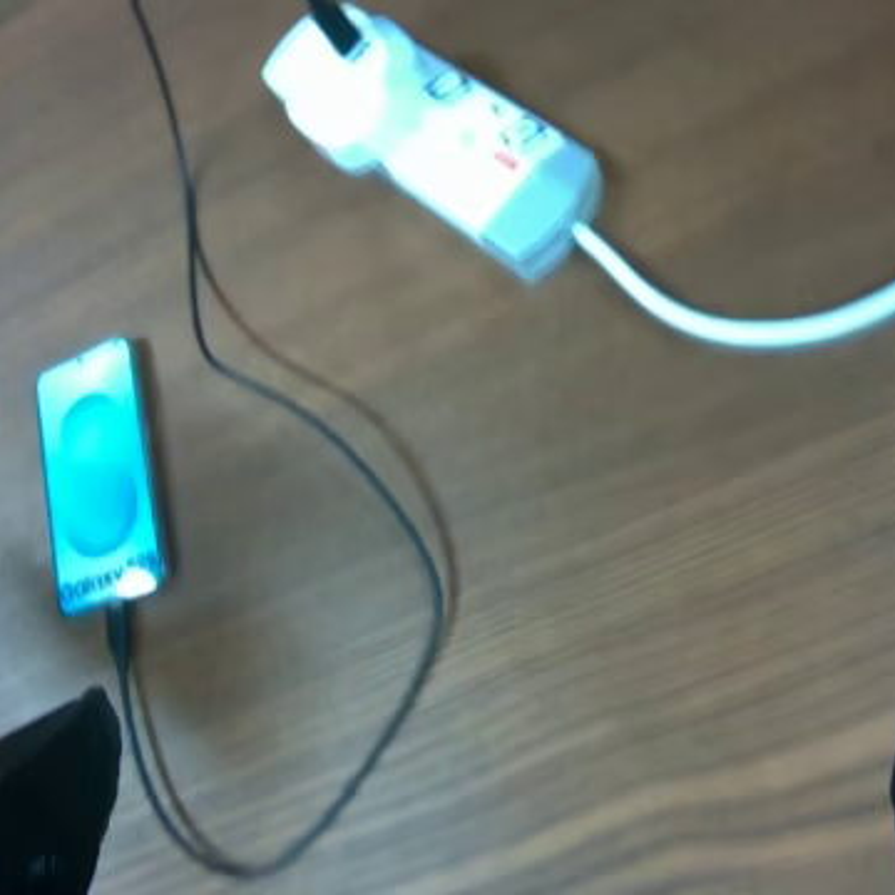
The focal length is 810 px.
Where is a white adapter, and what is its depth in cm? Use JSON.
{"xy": [391, 110], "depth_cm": 40.0}
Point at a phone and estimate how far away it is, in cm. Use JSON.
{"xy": [108, 555], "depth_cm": 42.4}
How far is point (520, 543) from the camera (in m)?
0.374
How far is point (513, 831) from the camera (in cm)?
34.4
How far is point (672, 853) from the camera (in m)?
0.326
